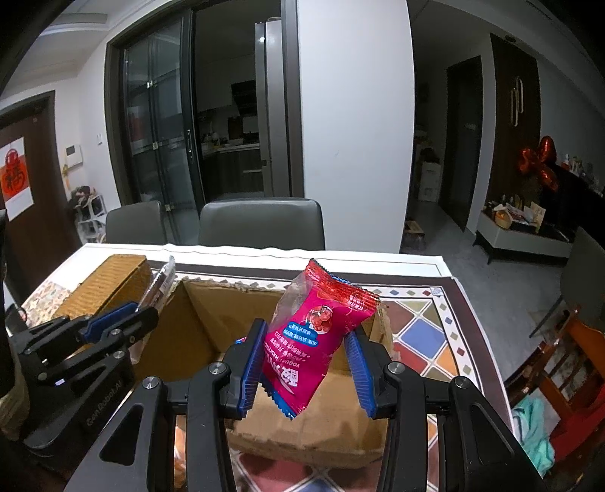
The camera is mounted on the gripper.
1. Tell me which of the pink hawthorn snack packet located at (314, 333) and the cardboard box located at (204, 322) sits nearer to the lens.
Pretty sure it's the pink hawthorn snack packet.
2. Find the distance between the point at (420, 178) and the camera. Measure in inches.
It's about 113.1 inches away.
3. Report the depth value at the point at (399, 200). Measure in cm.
Somewhere near 121.9 centimetres.
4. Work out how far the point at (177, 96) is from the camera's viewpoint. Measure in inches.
I'd say 43.4 inches.
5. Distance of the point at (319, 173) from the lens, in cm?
Roughly 120.2 centimetres from the viewpoint.
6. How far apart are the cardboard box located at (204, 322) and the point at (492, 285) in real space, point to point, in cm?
I get 204.5 centimetres.
